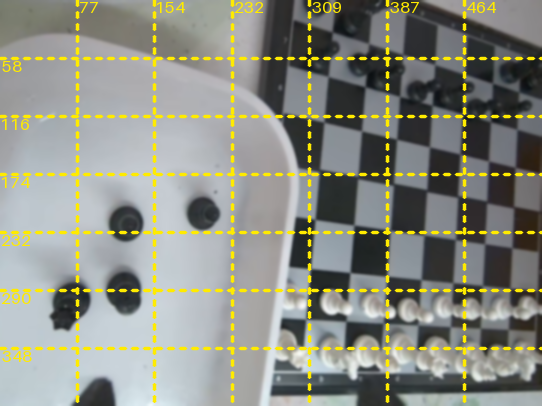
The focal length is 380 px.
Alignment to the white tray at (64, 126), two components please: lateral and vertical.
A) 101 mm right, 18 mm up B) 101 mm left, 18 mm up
B
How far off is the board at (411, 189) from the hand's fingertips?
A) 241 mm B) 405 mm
A
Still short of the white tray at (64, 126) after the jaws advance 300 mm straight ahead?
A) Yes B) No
B
